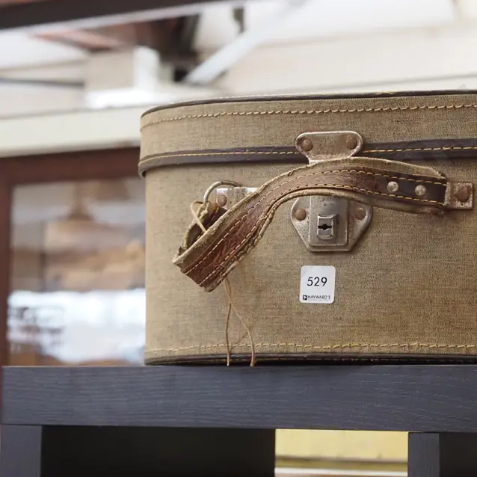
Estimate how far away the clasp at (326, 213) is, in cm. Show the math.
Edges: (330, 131), (330, 252)
Actual size ≈ 8.8 cm
Apparent size = 252 - 131 = 121 px
Focal length ≈ 1990 px
Distance = focal length · actual size / apparent size = 1990 · 8.8 / 121 = 144.7 cm
